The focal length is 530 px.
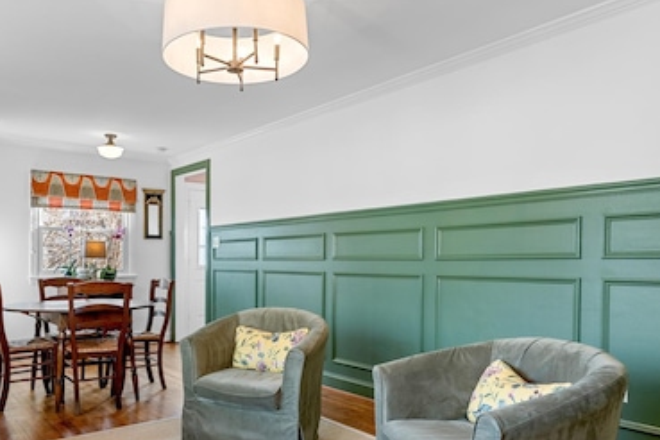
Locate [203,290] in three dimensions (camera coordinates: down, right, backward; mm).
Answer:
(924, -1668, -6626)

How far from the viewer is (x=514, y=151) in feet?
11.0

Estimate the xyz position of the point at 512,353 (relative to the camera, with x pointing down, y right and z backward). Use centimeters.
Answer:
(58, 76, -235)

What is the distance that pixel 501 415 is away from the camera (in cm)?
158

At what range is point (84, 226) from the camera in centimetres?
589

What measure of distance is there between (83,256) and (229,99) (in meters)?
2.98

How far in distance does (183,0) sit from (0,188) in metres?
4.61

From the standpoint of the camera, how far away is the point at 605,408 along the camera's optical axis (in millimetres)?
1758

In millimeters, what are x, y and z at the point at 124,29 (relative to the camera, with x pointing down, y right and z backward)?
(-1043, -1140, -2839)

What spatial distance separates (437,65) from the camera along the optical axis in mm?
3649

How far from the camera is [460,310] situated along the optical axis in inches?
138

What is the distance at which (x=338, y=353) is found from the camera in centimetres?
425

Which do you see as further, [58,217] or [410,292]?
[58,217]

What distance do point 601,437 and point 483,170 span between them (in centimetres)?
198

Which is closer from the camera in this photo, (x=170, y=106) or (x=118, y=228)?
(x=170, y=106)

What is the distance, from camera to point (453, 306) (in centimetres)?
354

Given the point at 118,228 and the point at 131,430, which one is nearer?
the point at 131,430

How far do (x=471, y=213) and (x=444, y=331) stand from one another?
0.79 m

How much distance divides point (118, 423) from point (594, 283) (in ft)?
9.53

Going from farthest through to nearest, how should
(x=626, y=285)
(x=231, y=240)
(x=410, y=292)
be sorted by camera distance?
(x=231, y=240), (x=410, y=292), (x=626, y=285)

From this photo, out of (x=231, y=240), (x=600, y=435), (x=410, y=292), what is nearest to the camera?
(x=600, y=435)

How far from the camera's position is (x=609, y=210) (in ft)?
9.66

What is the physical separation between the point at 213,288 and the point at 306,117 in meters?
2.24
